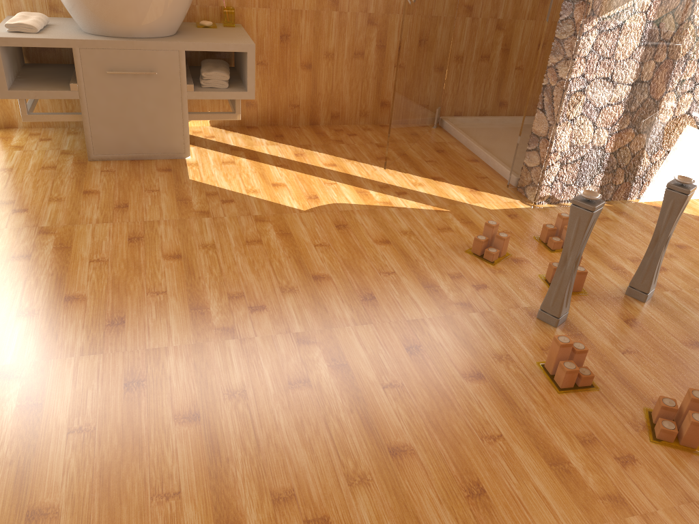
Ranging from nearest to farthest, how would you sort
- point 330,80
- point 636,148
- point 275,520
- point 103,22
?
point 275,520
point 103,22
point 636,148
point 330,80

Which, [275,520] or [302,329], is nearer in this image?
[275,520]

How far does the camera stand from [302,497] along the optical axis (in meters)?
1.40

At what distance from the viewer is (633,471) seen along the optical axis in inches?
61.1

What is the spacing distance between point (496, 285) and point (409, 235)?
46 centimetres

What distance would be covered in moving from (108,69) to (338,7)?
52.3 inches

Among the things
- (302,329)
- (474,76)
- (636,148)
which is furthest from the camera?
(474,76)

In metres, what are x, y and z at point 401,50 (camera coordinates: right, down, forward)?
(0.24, -0.99, 2.82)

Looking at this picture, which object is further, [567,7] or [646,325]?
[567,7]

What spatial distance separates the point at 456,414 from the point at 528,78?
294 centimetres

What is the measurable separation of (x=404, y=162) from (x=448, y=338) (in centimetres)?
155

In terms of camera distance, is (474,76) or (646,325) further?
(474,76)

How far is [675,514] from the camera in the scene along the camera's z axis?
145cm

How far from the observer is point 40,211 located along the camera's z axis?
2.47 meters

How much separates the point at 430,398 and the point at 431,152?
2.04 m

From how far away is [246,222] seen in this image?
8.35 feet

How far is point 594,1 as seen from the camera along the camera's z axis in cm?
245

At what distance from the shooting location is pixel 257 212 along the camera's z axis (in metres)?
2.63

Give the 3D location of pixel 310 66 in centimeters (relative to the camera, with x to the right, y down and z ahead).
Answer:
(-23, -114, 352)

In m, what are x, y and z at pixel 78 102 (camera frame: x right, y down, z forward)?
(-1.46, -0.86, 3.26)

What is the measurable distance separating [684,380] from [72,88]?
8.95 ft

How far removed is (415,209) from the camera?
9.17 feet

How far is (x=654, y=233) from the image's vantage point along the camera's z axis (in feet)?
7.11
